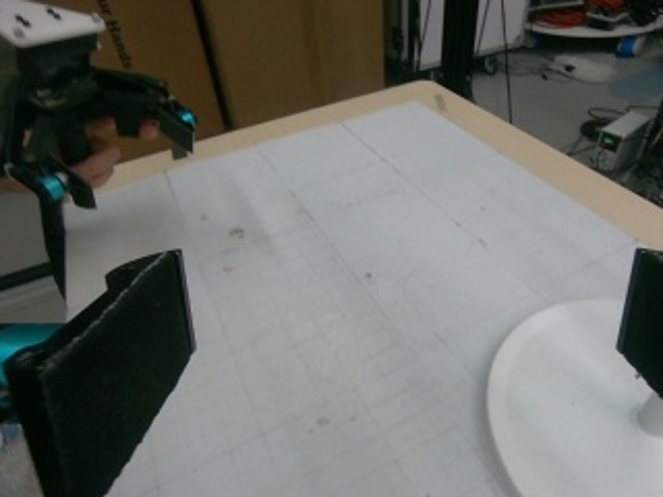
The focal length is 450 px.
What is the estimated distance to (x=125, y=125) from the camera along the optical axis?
385 mm

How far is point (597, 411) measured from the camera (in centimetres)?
27.3

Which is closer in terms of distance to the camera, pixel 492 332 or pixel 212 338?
pixel 492 332

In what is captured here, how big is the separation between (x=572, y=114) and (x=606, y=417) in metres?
1.927

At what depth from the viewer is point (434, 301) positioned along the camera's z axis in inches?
14.91

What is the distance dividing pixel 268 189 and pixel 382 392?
0.296 m

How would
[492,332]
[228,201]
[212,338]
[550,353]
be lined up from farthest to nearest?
1. [228,201]
2. [212,338]
3. [492,332]
4. [550,353]

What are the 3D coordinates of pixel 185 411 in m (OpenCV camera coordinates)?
(-0.105, 0.117, 0.330)

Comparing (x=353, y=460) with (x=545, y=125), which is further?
(x=545, y=125)

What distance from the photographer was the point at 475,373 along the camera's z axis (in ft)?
1.057

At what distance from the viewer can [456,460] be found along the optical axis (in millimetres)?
283

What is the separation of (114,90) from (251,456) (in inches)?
11.96

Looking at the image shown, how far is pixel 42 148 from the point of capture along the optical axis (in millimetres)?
325

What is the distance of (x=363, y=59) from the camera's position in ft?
6.444

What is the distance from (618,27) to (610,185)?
2.302 metres

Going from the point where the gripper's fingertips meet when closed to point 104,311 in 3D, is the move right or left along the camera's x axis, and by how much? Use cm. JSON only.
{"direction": "left", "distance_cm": 4.8}

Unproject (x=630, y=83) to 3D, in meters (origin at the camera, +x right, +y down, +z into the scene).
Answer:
(1.390, -0.765, 2.000)

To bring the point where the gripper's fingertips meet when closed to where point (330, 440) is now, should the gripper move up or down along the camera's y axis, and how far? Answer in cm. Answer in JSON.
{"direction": "down", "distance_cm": 12.2}

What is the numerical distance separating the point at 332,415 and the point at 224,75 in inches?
66.68

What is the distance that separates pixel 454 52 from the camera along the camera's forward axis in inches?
53.97

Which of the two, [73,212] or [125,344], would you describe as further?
[73,212]

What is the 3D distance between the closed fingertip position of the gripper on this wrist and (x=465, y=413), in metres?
0.231

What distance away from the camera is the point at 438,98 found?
2.360 ft

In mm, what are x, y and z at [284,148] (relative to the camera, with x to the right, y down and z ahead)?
(-61, -135, 608)

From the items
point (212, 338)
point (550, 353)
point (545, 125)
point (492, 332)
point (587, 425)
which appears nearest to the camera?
point (587, 425)

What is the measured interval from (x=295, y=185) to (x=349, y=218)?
0.095m

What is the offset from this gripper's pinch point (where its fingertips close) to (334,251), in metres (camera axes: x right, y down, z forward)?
(-0.011, -0.003, 0.331)
